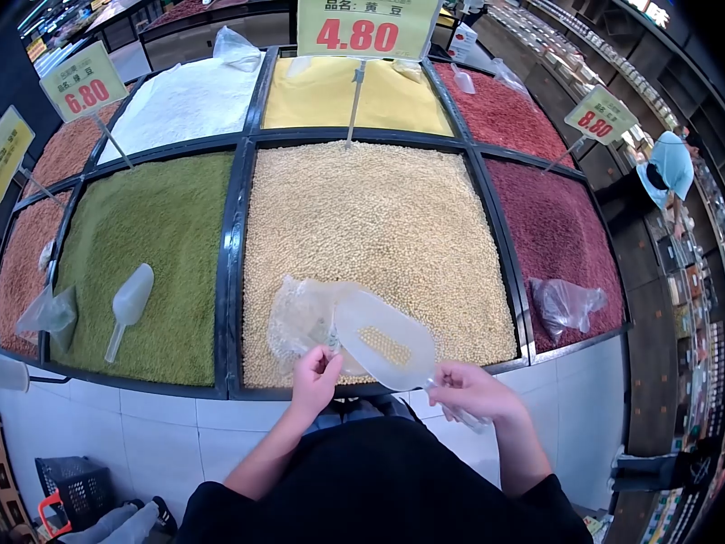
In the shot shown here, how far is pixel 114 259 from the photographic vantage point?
1.708ft

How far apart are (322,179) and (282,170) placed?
0.455ft

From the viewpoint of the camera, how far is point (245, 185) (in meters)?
0.723

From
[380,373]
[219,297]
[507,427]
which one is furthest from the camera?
[219,297]

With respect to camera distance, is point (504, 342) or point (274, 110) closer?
point (504, 342)

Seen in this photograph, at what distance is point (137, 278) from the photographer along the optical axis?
53.9 cm

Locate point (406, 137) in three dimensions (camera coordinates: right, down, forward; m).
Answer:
(0.156, -0.466, 0.882)

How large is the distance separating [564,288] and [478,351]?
0.363 meters

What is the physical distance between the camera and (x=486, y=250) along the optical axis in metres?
0.782

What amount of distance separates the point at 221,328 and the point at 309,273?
0.255 metres

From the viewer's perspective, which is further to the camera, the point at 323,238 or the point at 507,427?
the point at 323,238

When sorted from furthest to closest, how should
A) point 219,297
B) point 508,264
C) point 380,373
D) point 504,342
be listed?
1. point 508,264
2. point 504,342
3. point 219,297
4. point 380,373

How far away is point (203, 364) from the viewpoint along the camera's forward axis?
56.6 centimetres

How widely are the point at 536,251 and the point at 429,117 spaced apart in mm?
644

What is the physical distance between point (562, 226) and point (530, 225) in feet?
0.429

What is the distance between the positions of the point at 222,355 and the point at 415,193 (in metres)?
0.653

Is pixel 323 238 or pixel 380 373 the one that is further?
pixel 323 238

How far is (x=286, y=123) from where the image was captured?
85.4 cm

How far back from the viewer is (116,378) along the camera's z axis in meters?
0.500

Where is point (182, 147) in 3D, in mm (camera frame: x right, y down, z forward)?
(-602, -432, 734)

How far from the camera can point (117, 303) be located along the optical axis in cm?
49.7

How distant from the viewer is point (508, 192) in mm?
877

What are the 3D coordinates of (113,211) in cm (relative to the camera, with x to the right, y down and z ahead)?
(-70.1, -18.4, 54.0)
